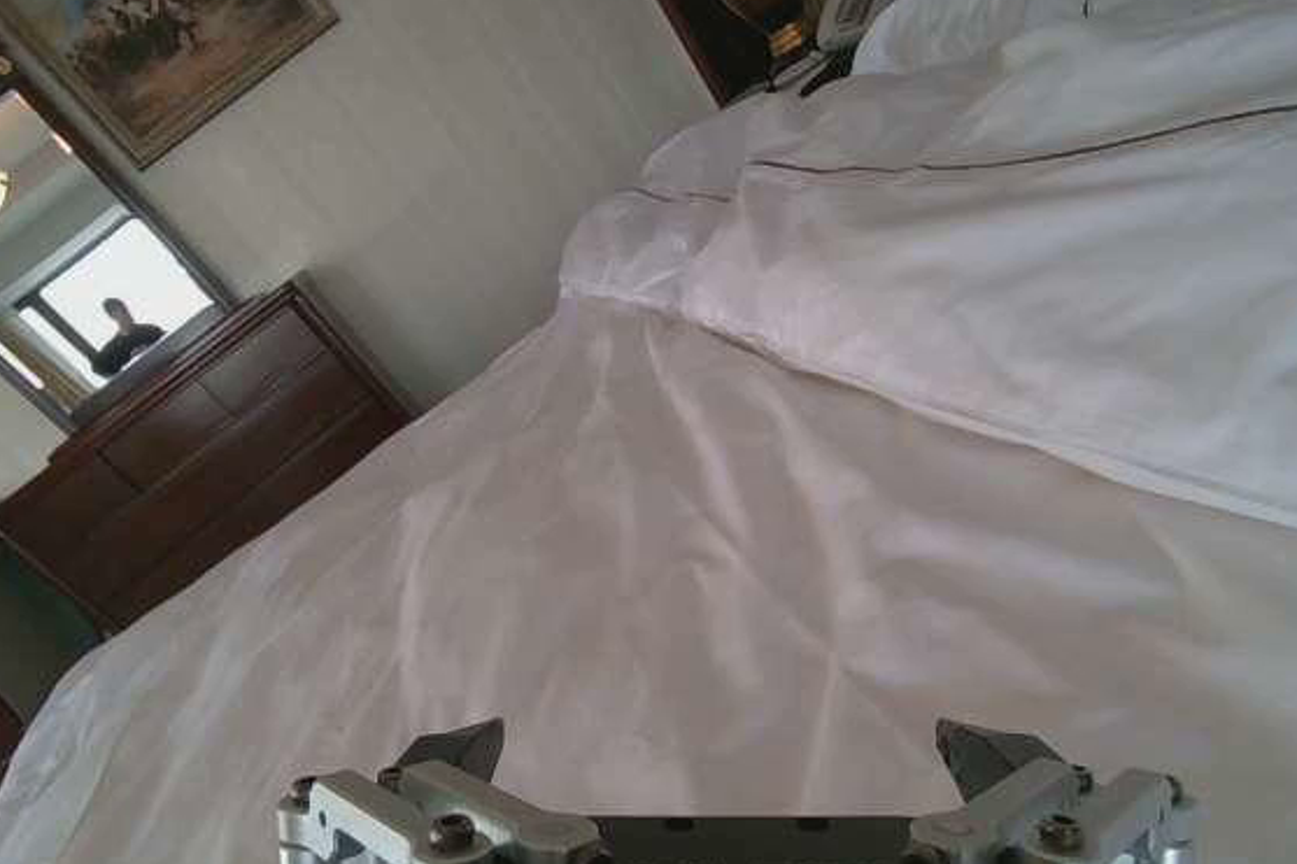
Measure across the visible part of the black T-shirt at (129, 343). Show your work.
True span: about 22.4 cm
Opposite edges: (96, 370), (151, 326)
Span in pixels = sqrt((151 - 96)^2 + (370 - 326)^2) = 70 px
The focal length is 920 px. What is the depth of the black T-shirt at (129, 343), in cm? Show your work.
Depth = focal length * true span / span in pixels = 920 * 22.4 / 70 = 294.4 cm
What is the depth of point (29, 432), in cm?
292.7
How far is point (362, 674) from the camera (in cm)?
75.3
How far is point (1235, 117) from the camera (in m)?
0.429
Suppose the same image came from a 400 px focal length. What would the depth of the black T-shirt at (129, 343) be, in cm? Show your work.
Depth = focal length * true span / span in pixels = 400 * 22.4 / 70 = 128.0 cm
